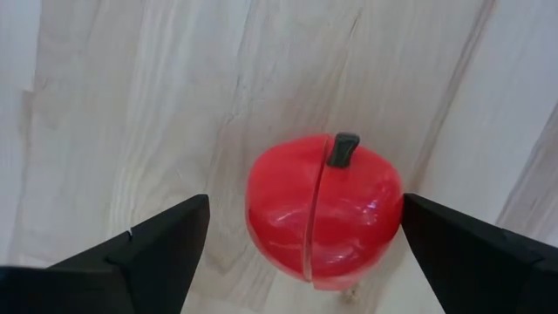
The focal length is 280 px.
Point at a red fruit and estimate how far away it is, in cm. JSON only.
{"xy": [324, 193], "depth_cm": 8.8}
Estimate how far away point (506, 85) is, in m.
0.119
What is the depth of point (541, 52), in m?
0.115
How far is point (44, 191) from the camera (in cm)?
14.4
